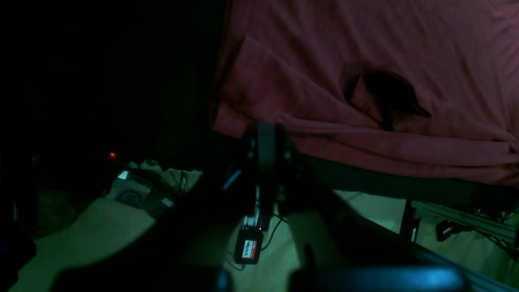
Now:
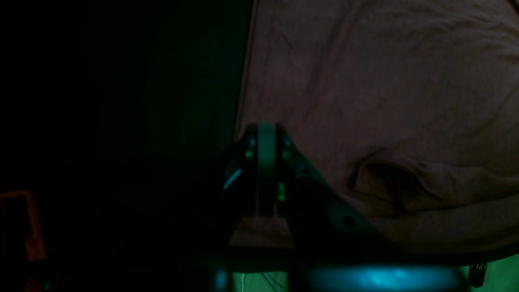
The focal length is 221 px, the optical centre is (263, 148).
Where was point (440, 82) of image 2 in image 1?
[436, 14]
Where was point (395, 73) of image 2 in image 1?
out of view
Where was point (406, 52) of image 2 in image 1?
out of view
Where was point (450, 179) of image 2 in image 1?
[434, 107]
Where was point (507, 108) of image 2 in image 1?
[484, 57]
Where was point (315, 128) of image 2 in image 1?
[318, 24]
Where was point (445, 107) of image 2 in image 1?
[437, 40]
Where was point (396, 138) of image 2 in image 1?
[392, 58]
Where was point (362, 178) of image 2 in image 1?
[358, 89]
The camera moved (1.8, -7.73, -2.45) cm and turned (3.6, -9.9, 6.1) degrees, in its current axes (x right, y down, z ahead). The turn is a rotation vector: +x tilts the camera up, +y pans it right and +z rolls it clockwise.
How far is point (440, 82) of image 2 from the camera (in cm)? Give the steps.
Match in image 1: (436, 14)
Lens distortion: small
Corrected for the turn = (436, 14) rotated by (-3.6, 9.9, -6.1) degrees = (481, -9)
Parallax in y = -9 − 82 = -91 px
Pixels from centre = -9 − 148 = -157 px
Depth = (focal length × move down − pixels from centre × move ahead) / parallax = (221 × (-7.73) − (-157) × (-2.45)) / (-91) = (-1708.33 − 384.65) / (-91) = -2092.98 / (-91) = 23.0 cm
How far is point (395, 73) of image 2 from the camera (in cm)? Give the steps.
Match in image 1: out of view, so can't triangulate
Depth ≈ 21.3 cm
